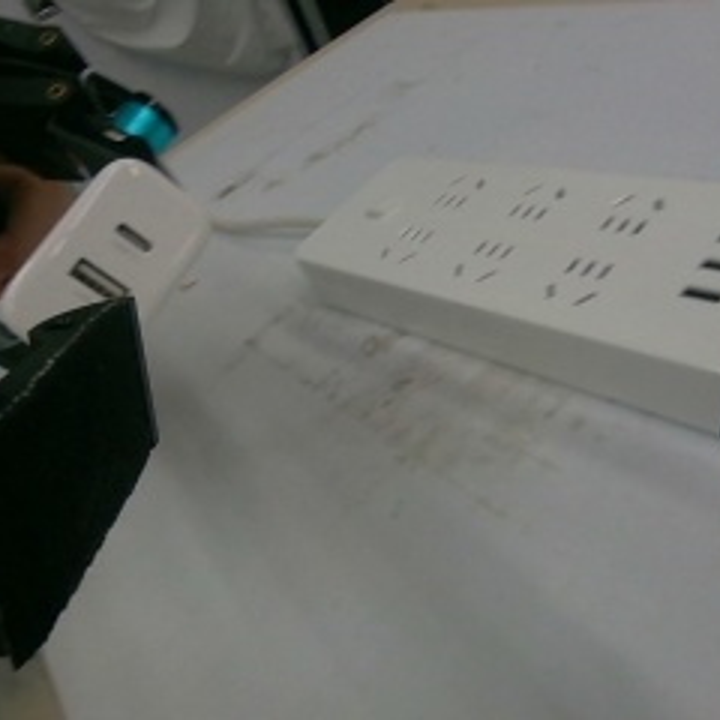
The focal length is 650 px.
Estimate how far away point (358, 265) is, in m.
0.284
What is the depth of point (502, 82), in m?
0.435
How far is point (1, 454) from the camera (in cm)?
6.2
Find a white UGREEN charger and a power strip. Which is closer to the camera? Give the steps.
White UGREEN charger: pixel (118, 247), depth ~ 14.4 cm
Power strip: pixel (574, 274), depth ~ 22.8 cm
Compare the depths: 14.4 < 22.8
Closer: white UGREEN charger
